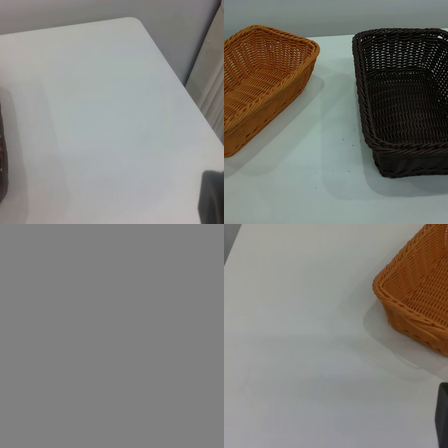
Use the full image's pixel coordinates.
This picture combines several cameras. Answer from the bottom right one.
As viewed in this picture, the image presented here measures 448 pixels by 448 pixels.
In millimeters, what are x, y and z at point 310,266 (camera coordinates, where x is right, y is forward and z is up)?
(-55, 628, 152)

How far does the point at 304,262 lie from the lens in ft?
2.08

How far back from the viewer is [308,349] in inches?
20.85

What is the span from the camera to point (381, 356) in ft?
1.66

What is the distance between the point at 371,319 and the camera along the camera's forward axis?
0.55 m

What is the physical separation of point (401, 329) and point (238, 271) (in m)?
0.38

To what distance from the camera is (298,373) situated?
0.51 m

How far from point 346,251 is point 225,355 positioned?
33.3 cm

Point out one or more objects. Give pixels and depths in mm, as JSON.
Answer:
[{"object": "brown basket", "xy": [445, 293], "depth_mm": 549}]

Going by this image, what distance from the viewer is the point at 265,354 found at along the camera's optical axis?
53.4 cm

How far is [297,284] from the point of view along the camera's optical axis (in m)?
0.61

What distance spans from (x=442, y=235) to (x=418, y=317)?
246mm

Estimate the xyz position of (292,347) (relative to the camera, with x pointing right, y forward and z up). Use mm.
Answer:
(-81, 535, -20)

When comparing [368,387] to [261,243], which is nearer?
[368,387]

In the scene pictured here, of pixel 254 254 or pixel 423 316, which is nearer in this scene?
pixel 423 316

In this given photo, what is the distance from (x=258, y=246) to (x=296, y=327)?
24.5 centimetres

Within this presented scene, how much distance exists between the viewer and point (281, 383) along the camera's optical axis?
503mm

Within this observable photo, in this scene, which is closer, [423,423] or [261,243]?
[423,423]
